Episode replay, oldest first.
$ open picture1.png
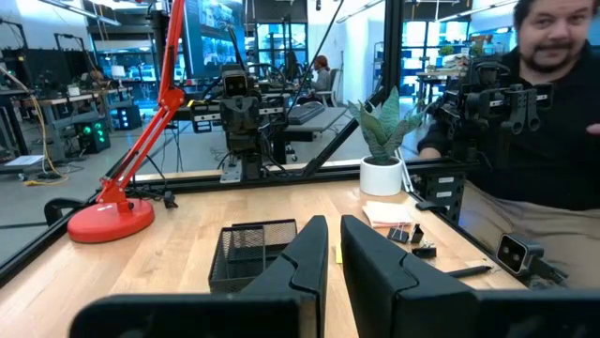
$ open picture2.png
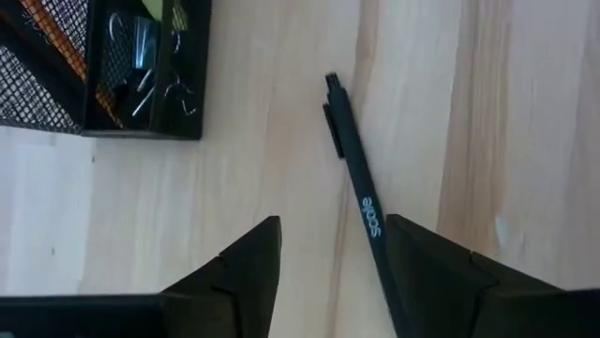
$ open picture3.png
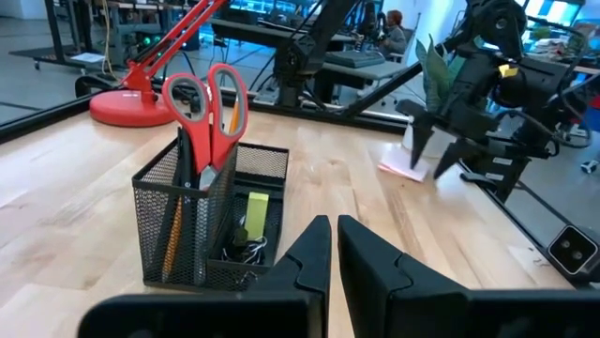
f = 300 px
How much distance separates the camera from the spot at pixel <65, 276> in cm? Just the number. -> 24.3
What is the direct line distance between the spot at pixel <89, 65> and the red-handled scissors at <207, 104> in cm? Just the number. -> 409.4
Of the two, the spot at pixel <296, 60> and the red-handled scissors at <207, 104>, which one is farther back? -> spot at pixel <296, 60>
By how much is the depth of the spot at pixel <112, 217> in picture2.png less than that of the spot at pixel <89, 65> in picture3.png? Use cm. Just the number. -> 320.4
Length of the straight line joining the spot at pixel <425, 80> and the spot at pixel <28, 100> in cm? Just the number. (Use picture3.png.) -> 331.5
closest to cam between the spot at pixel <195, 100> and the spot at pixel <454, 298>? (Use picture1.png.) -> spot at pixel <454, 298>
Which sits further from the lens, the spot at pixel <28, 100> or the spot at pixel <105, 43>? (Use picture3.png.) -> spot at pixel <105, 43>
